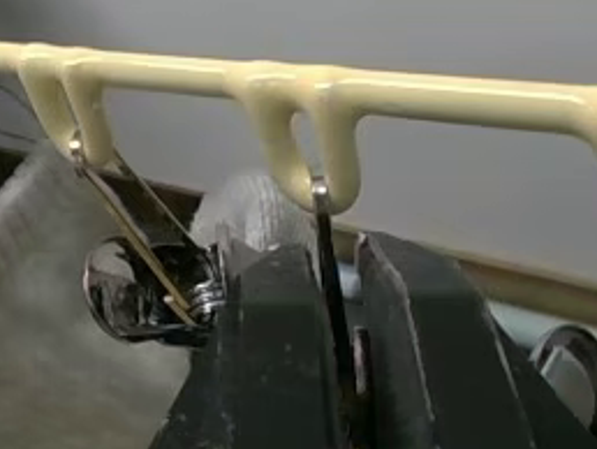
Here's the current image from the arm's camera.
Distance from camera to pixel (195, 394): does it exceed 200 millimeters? Nope.
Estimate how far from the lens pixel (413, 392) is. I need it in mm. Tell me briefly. Roughly 74 millimeters from the viewpoint.
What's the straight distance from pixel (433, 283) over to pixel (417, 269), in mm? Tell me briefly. Best guess: 4 millimeters.
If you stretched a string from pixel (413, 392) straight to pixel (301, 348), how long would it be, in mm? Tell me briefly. ~9 millimeters
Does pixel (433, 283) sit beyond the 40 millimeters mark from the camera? Yep.
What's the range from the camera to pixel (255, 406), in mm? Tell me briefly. 69 millimeters or so.
